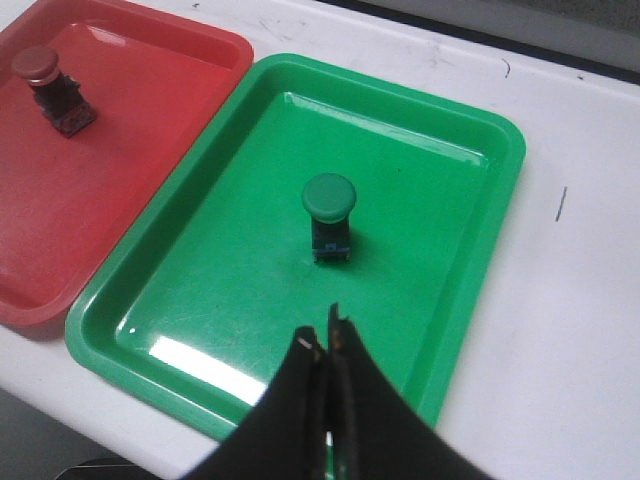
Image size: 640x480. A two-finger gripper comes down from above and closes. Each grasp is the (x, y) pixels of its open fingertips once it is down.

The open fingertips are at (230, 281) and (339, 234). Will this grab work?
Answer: No

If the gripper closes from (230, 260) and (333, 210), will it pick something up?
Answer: No

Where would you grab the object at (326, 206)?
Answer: [[288, 217], [368, 217]]

